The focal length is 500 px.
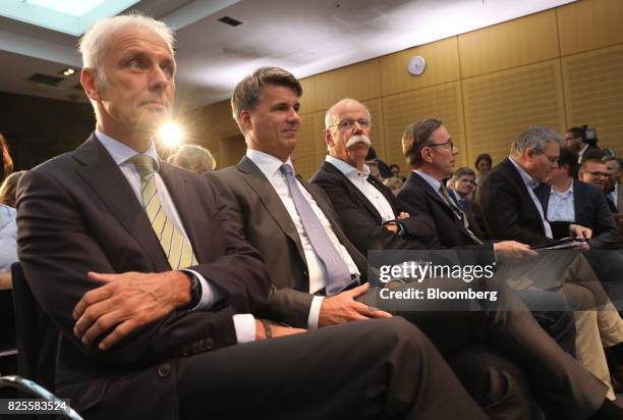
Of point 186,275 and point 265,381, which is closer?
point 265,381

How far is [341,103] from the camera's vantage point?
2.62m

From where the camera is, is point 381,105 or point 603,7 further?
point 381,105

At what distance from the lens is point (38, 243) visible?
3.43 ft

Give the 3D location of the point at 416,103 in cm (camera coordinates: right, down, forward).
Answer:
(161, -162, 766)

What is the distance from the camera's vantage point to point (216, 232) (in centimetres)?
133

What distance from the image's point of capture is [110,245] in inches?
42.9

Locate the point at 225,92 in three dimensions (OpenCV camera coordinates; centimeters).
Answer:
(-161, -219, 937)

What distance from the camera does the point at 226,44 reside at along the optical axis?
7.10 m

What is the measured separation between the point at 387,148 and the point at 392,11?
2.31 m

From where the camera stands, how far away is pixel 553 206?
2.99 m

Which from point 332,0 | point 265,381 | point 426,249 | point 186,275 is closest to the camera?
point 265,381

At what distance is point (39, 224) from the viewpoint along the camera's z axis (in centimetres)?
105

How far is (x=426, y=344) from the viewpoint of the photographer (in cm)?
93

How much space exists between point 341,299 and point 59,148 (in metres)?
9.08

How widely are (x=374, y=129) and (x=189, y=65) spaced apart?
309 centimetres

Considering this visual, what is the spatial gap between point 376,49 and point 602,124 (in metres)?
3.28

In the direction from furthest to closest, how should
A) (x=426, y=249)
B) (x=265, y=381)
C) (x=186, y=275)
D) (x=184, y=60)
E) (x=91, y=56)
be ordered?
1. (x=184, y=60)
2. (x=426, y=249)
3. (x=91, y=56)
4. (x=186, y=275)
5. (x=265, y=381)

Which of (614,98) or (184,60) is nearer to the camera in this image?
(614,98)

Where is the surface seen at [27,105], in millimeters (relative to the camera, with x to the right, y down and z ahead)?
(-4844, -1783, 8578)

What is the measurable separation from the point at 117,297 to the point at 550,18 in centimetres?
707

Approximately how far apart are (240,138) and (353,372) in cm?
929

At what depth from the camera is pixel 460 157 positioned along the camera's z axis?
730 centimetres
